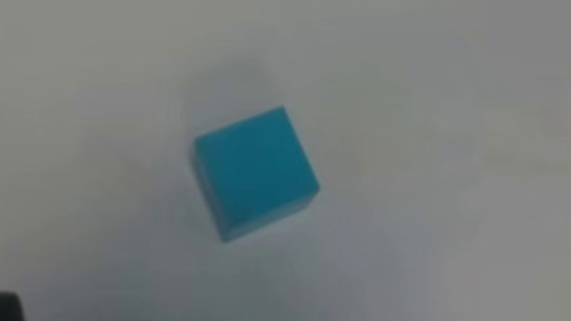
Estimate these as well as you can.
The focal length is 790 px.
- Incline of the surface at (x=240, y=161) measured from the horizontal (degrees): 1
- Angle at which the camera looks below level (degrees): 70
